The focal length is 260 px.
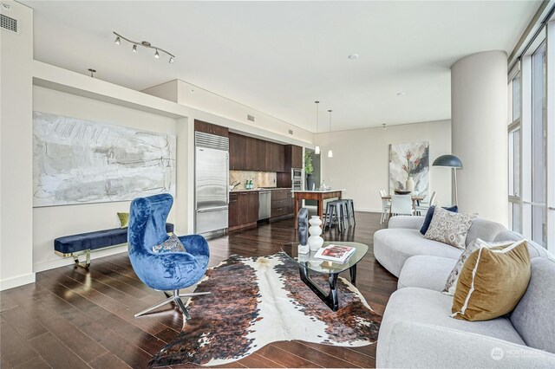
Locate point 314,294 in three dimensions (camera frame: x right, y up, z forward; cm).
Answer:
(38, -115, 268)

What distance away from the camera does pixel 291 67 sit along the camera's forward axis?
443cm

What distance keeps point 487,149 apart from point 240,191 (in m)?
4.84

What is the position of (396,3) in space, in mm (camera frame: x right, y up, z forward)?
(1293, 1969, 2781)

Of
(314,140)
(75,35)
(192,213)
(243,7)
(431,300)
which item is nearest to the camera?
(431,300)

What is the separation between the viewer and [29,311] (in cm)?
236

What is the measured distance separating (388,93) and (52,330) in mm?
6525

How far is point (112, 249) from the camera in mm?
4227

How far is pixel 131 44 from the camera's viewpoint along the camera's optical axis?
145 inches

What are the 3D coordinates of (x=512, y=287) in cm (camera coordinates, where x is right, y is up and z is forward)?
(115, -50, 126)

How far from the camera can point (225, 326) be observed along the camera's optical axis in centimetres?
210

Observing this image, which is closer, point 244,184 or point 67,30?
point 67,30

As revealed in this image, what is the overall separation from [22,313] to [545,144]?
554 centimetres

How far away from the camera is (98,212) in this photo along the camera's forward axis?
4125mm

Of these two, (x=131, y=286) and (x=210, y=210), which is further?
(x=210, y=210)

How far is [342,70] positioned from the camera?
4.54 metres

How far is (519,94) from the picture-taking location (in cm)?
395

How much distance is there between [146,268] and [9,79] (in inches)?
106

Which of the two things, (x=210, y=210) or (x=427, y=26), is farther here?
(x=210, y=210)

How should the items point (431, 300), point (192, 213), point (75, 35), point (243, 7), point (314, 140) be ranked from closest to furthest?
point (431, 300), point (243, 7), point (75, 35), point (192, 213), point (314, 140)

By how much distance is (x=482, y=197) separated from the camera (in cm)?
384

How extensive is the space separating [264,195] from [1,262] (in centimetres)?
524

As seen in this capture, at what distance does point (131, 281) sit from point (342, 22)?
4065mm
